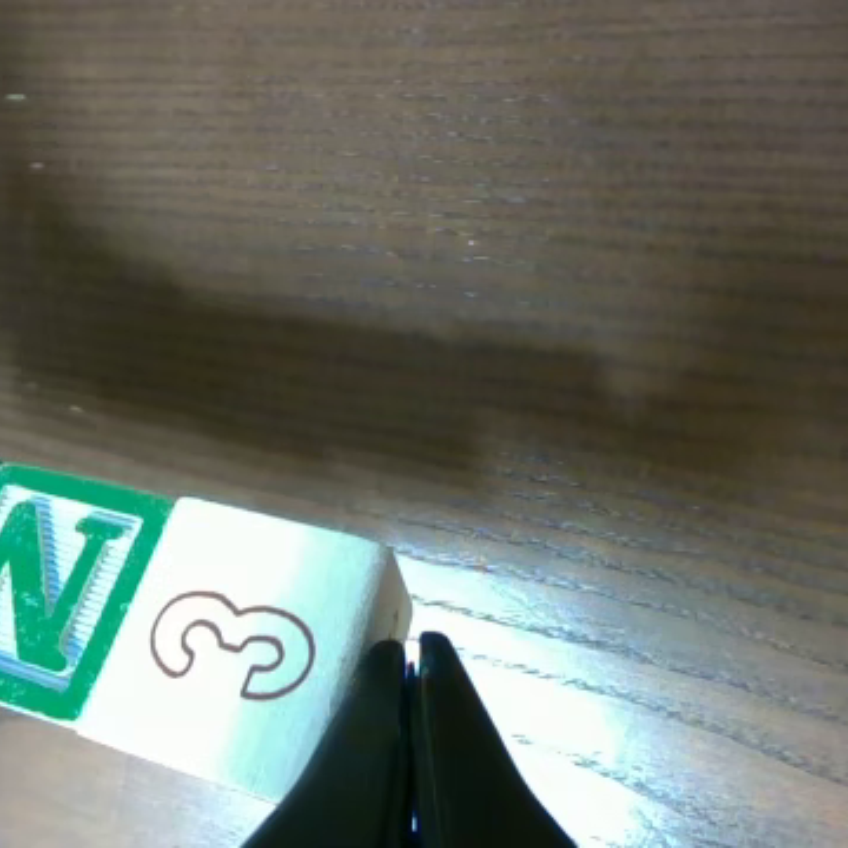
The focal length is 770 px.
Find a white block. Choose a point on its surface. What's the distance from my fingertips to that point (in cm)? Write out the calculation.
Where the fingertips would meet: at (389, 701), depth ≈ 9.5 cm
White block: at (269, 597), depth ≈ 9.1 cm
Forward = object depth − fingertip depth = 9.1 − 9.5 = -0.4 cm
Right of the fingertips ≈ -1.4 cm
Down from the fingertips ≈ -1.4 cm
Straight-line distance = √(forward² + right² + down²) = √((-0.4)² + (-1.4)² + (-1.4)²) = 2.0 cm
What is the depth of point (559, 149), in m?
0.144
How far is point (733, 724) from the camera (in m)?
0.138
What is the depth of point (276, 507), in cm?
16.3
